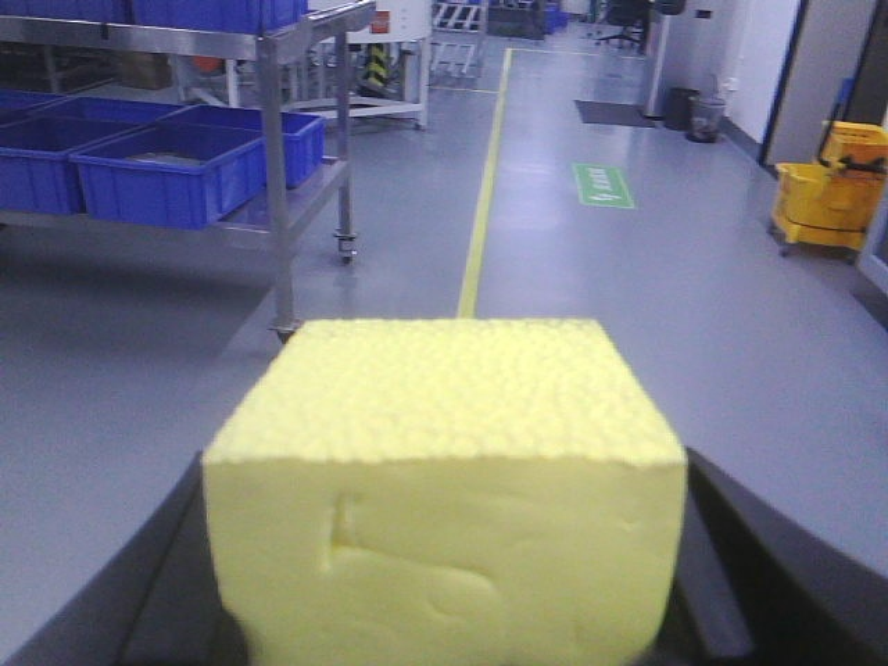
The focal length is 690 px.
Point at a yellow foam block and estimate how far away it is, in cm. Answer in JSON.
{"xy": [444, 486], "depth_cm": 7.5}
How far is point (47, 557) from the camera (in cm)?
133.4
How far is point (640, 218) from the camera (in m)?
3.114
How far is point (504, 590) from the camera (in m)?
0.079
